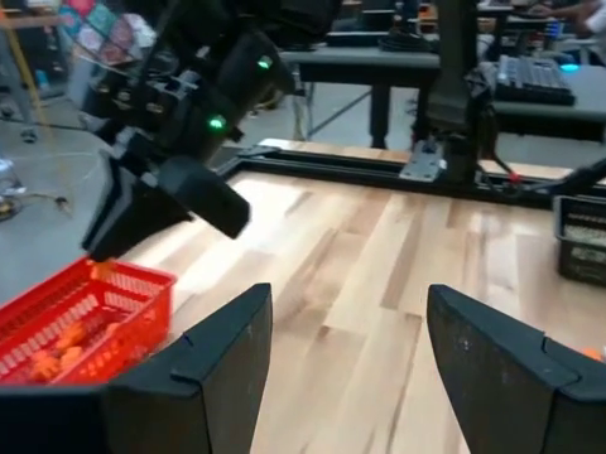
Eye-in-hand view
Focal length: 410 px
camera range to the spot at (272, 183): 0.679 m
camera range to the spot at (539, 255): 0.468 m
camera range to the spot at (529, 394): 0.063 m
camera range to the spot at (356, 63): 0.928 m
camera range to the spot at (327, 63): 0.958 m
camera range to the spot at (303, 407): 0.306 m
